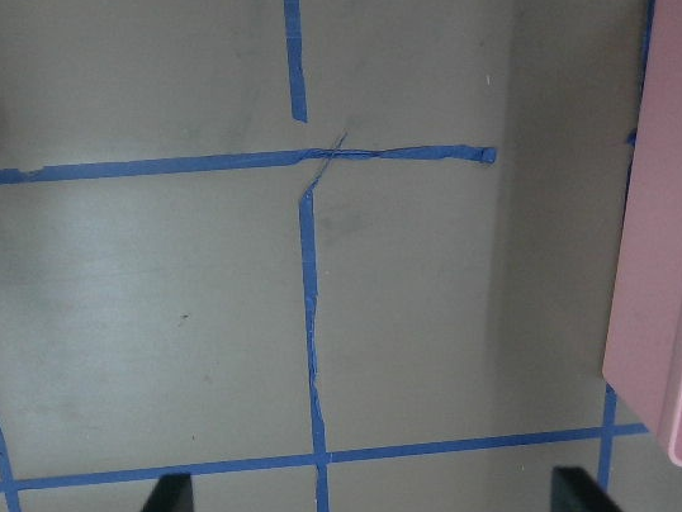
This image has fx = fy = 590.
Input: For this image, determine the depth of point x=4, y=474. Report lengths in millimetres.
Output: It's about 442 millimeters away.
Input: For this image, determine the depth of point x=553, y=363. Report lengths in millimetres.
Output: It's about 467 millimeters away.
Input: For this image, determine the depth of point x=194, y=138. Report lengths in millimetres.
Output: It's about 393 millimeters away.
Input: For this image, determine the depth of point x=89, y=474. Report lengths in millimetres.
Output: It's about 450 millimeters away.
Input: For this image, determine the depth of point x=344, y=67. Report lengths in millimetres.
Output: It's about 391 millimeters away.
Input: For this image, determine the depth of point x=347, y=290. Report lengths in millimetres.
Output: It's about 433 millimeters away.
Input: Please tell me the depth of point x=396, y=506 as seen from the camera. Report lengths in millimetres.
Output: Roughly 487 millimeters.
